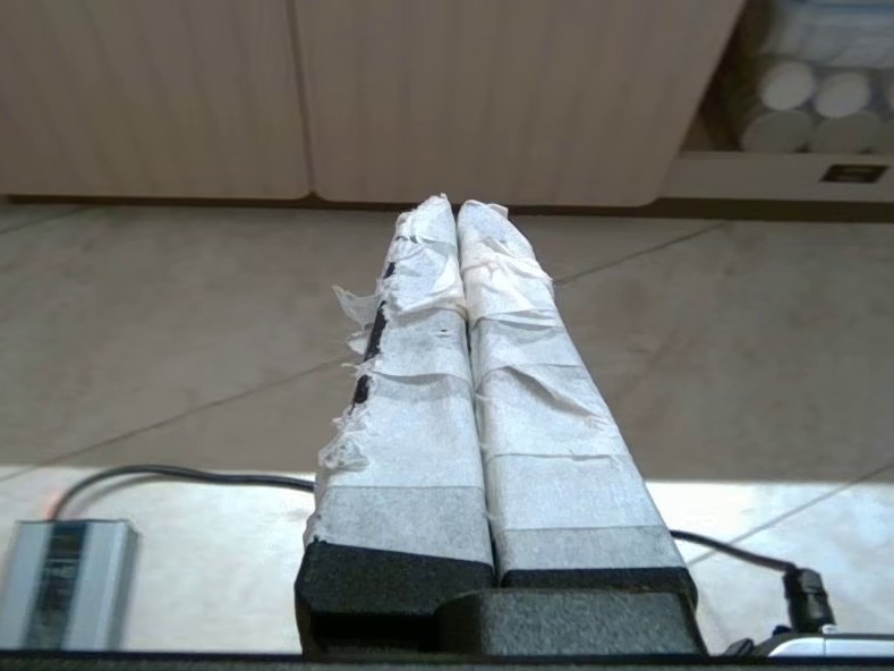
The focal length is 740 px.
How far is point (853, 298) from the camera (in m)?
0.898
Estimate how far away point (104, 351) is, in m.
0.842
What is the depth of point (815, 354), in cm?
85.1
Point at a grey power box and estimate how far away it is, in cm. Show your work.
Pixel: (71, 555)
Endpoints: (4, 582), (130, 587)
Span in the image = sqrt((130 - 4)^2 + (587 - 582)^2) = 126 px
Physical span: about 10.7 cm
Distance from the camera = focal length * physical span / span in the image = 740 * 10.7 / 126 = 62.8 cm
